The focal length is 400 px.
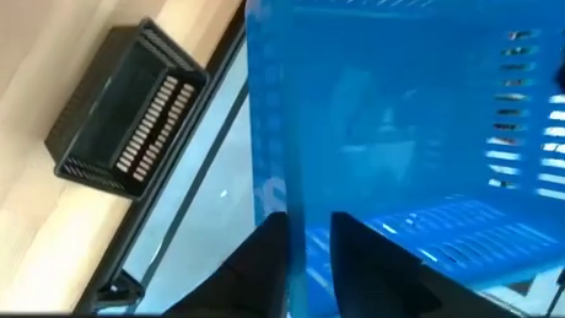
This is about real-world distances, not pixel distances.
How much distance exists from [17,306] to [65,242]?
79mm

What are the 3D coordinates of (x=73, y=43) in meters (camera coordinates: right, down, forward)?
(-0.184, -0.102, 0.342)

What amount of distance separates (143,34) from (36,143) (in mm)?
139

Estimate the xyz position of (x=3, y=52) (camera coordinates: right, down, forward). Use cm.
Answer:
(-21.7, -8.3, 29.9)

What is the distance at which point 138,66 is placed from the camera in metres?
0.405

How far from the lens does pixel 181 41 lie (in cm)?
44.4

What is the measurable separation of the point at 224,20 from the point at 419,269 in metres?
0.463

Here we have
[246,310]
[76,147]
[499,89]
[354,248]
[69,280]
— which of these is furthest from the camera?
[69,280]

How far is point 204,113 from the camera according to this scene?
50.3 cm

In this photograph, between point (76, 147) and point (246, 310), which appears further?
point (76, 147)

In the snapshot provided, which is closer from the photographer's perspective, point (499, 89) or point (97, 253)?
point (499, 89)

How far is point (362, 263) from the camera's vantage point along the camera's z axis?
7.8 cm

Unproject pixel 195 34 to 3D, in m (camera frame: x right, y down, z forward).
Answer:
(-0.100, -0.143, 0.457)

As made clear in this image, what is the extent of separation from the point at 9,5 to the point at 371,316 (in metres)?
0.341

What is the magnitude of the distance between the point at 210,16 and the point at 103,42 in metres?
0.141

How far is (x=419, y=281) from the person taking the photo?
6.8cm

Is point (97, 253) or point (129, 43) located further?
point (97, 253)

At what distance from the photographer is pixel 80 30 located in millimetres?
343

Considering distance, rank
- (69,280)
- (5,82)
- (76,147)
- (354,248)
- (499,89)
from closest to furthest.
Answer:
1. (354,248)
2. (499,89)
3. (5,82)
4. (76,147)
5. (69,280)

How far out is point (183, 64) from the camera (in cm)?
40.2

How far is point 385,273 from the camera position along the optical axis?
71mm

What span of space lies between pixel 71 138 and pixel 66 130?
0.043 ft

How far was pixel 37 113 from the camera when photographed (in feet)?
1.121
